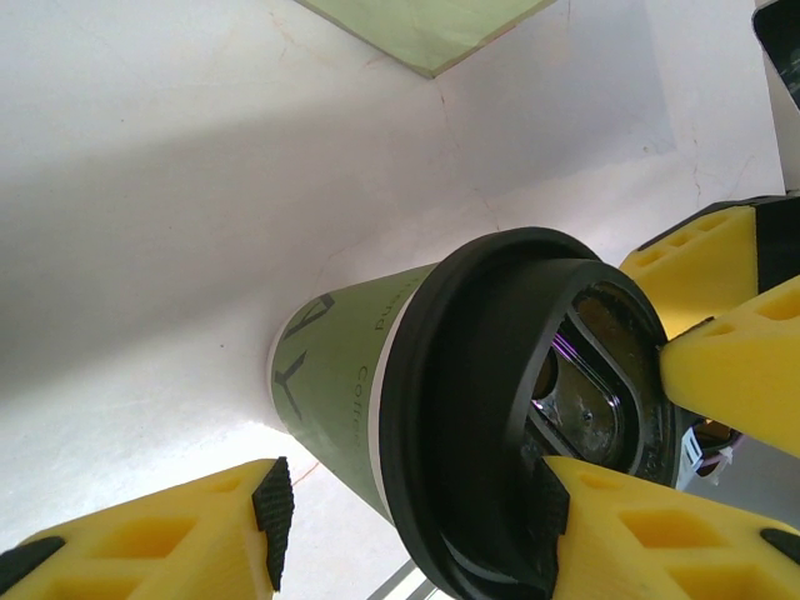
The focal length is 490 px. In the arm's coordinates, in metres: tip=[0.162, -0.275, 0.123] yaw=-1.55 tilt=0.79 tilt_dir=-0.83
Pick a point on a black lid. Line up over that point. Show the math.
Black lid: at (500, 400)
Going straight down, the gripper lands at: (408, 482)
Gap right in the image ≈ 0.010 m
Gap up in the image ≈ 0.017 m
Image right, in the arm's axes = (cos(yaw), sin(yaw)) = (cos(-1.55), sin(-1.55)) = (0.021, -1.000)
Image up, in the arm's axes = (-sin(yaw), cos(yaw)) = (1.000, 0.021)
Move = gap right × image right + gap up × image up = 0.010 × (0.021, -1.000) + 0.017 × (1.000, 0.021) = (0.017, -0.010) m
Target = tip + move = (0.162, -0.275) + (0.017, -0.010) = (0.179, -0.285) m
Length of the move = √(0.017² + (-0.010)²) = 0.01972 m
Lined up already (within 0.02 m)? 0.01972 < 0.02, so yes
